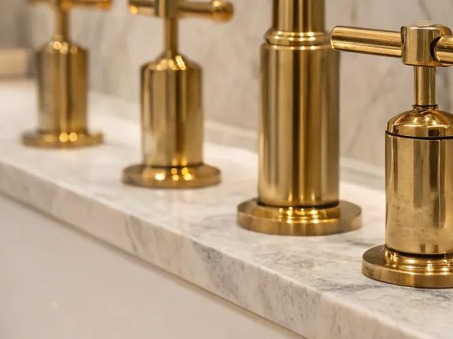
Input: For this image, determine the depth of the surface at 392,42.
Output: ~770 mm
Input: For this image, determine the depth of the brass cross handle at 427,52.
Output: ~752 mm
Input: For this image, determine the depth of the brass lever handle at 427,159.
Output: ~752 mm
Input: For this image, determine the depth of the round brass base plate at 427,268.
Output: ~754 mm
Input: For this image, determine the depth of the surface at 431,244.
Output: ~757 mm
